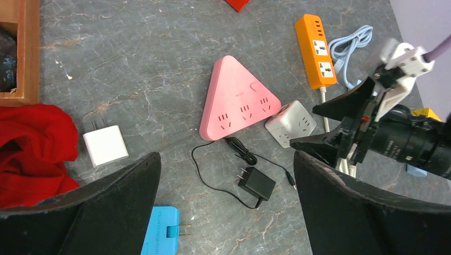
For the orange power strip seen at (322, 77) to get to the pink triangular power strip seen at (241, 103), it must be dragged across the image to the left.
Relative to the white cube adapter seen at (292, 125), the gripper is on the left.
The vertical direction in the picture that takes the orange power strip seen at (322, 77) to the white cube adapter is down.
